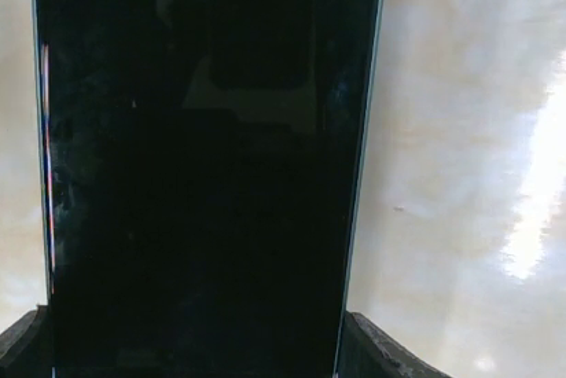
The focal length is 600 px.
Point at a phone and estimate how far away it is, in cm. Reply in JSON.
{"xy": [206, 6], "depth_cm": 12.2}
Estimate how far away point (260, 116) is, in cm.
12.8
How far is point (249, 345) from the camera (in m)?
0.14
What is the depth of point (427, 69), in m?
0.17
